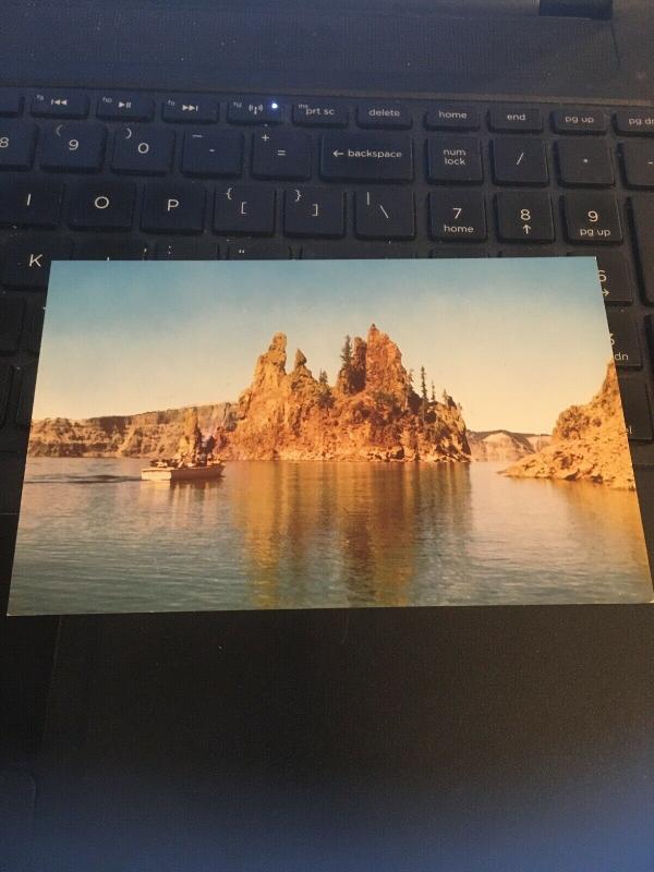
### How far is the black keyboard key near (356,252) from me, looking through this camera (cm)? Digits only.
23.3

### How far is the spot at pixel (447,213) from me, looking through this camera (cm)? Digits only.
23.5

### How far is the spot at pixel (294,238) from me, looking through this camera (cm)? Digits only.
23.3

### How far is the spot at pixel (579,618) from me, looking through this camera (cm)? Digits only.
20.5

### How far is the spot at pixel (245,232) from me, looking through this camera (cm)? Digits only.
23.2

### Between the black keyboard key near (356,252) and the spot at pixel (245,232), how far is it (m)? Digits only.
0.030

